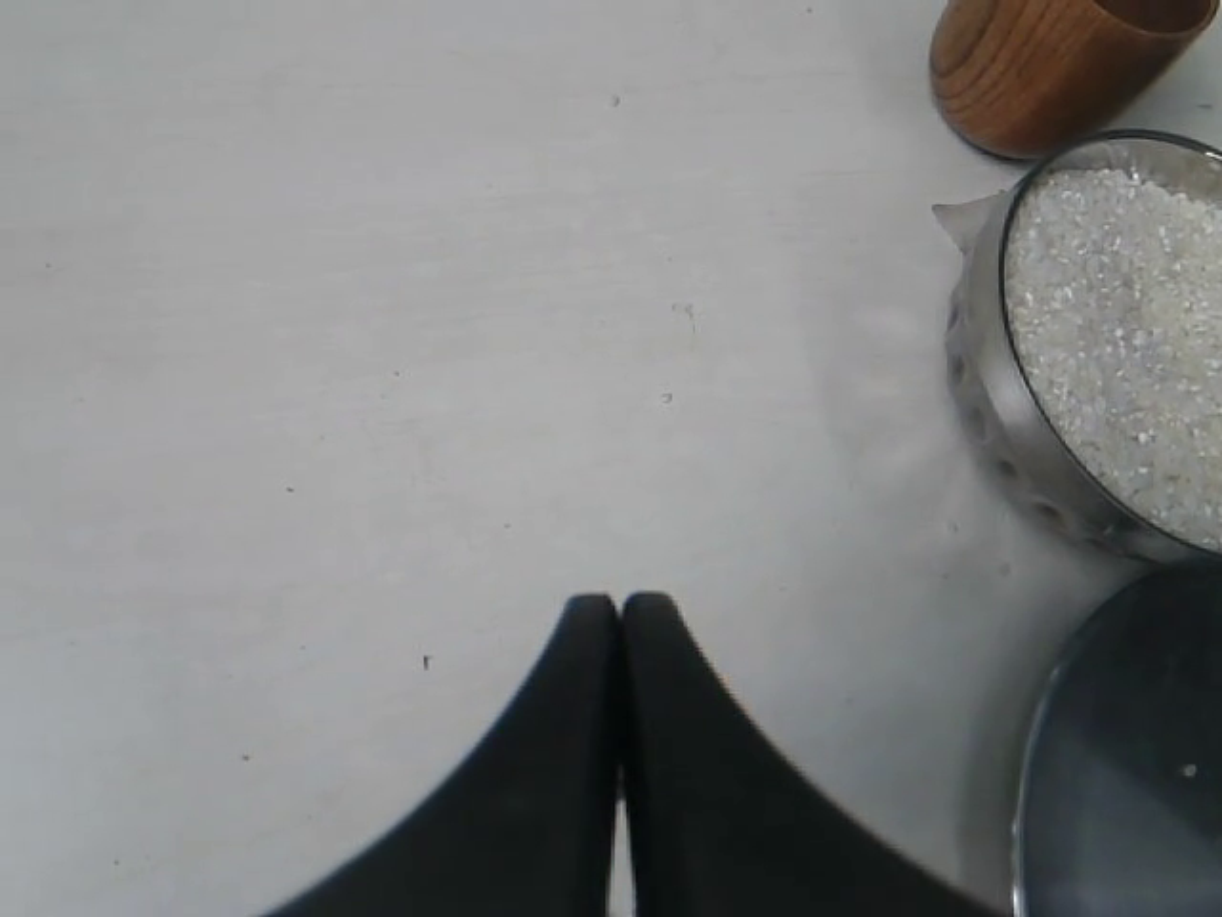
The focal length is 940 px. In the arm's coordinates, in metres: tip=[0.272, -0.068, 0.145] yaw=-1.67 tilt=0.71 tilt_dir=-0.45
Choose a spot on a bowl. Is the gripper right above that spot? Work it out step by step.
Bowl: at (1089, 362)
Where the gripper would land: (454, 687)
Offset right in the picture ≈ 0.179 m
Offset up in the picture ≈ 0.094 m
Picture right, in the arm's axes = (cos(yaw), sin(yaw)) = (cos(-1.67), sin(-1.67)) = (-0.099, -0.995)
Picture up, in the arm's axes = (-sin(yaw), cos(yaw)) = (0.995, -0.099)
Move = offset right · picture right + offset up · picture up = 0.179 · (-0.099, -0.995) + 0.094 · (0.995, -0.099) = (0.076, -0.187) m
Goal = tip + move = (0.272, -0.068) + (0.076, -0.187) = (0.348, -0.255) m
Length of the move = √(0.076² + (-0.187)²) = 0.202 m
Lined up (within 0.02 m)? 0.202 ≥ 0.02, so no
